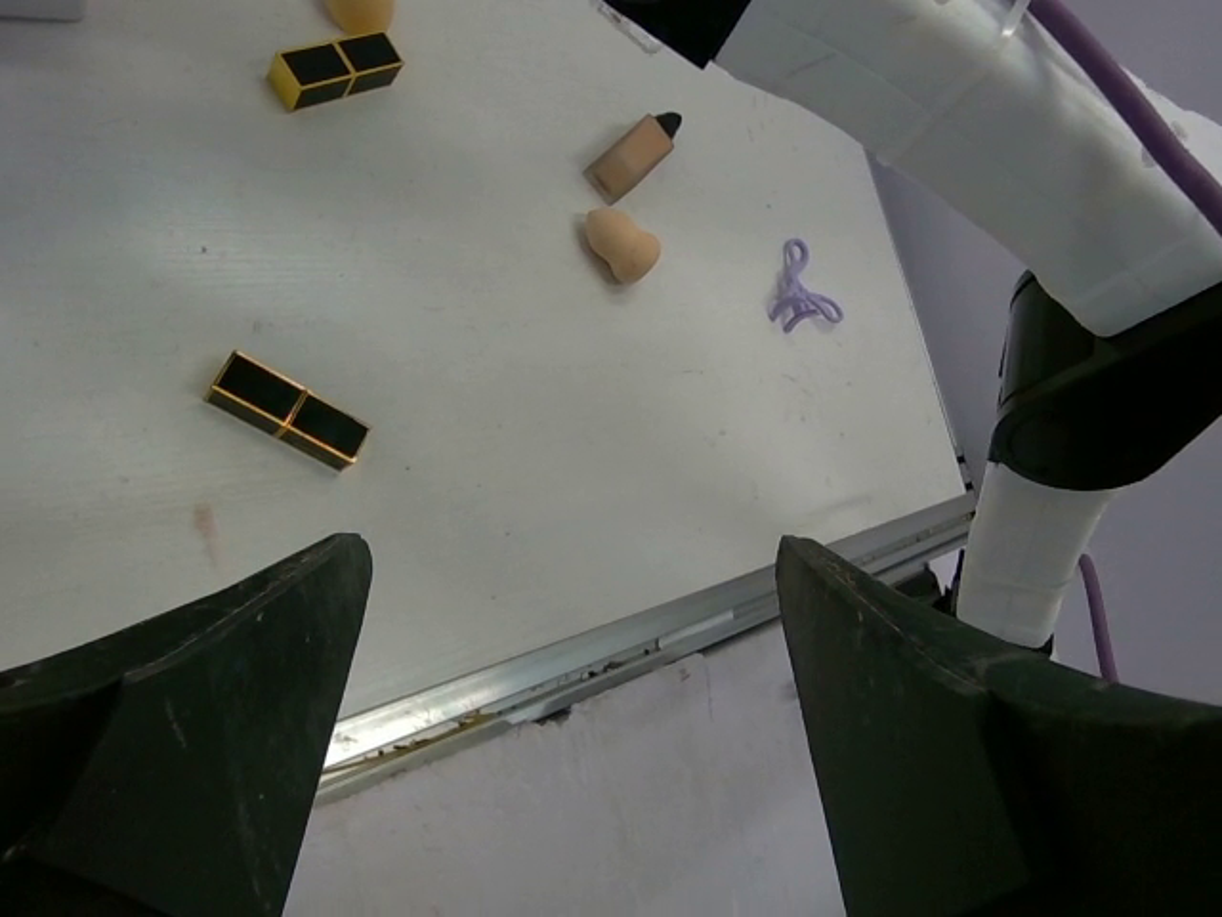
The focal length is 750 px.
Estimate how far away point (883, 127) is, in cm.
24.8
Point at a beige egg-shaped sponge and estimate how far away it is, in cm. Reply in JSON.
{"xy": [631, 249], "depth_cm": 51.2}
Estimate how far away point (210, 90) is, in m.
0.396
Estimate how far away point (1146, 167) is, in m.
0.235
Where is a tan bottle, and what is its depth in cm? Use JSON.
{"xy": [646, 144], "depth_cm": 54.3}
